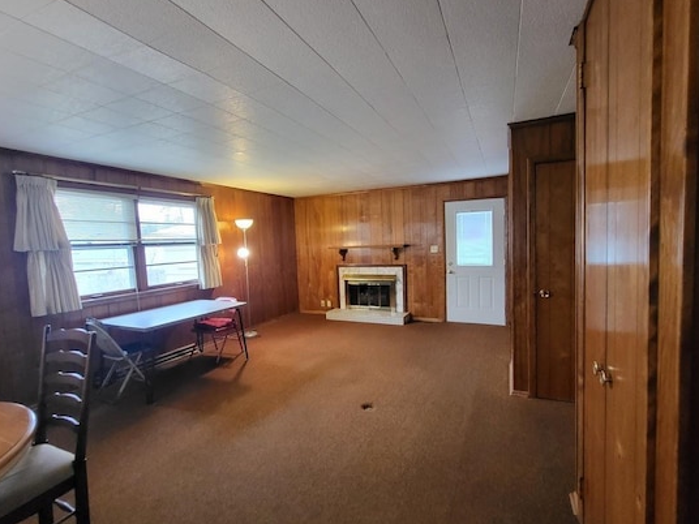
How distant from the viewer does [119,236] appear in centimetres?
404

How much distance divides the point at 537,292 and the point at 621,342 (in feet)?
6.31

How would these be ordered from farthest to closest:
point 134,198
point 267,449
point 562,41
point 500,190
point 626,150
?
point 500,190, point 134,198, point 267,449, point 562,41, point 626,150

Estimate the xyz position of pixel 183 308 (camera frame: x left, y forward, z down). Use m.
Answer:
(1.94, 4.15, 0.54)

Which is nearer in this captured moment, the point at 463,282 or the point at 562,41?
the point at 562,41

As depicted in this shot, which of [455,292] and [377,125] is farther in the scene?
[455,292]

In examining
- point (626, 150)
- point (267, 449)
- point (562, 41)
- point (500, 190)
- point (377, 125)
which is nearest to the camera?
point (626, 150)

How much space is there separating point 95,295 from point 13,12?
3.09 m

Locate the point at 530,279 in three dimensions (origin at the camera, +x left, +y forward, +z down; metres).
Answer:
(-1.46, 2.77, 0.14)

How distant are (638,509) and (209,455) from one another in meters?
2.34

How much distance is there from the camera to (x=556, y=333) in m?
2.75

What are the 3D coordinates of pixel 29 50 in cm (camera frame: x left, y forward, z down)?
(146, 166, -97)

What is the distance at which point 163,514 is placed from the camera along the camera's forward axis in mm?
1850

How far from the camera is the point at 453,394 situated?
305 cm

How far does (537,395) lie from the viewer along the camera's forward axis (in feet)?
9.43

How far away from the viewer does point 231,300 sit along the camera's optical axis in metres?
4.56

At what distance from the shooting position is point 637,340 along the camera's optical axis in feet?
2.75

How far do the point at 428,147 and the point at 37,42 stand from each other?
9.69ft

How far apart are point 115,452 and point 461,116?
11.4 feet

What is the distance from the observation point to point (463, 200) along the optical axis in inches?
217

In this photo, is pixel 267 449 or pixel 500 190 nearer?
pixel 267 449

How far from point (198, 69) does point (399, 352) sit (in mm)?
3492

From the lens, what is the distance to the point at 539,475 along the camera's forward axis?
197 centimetres
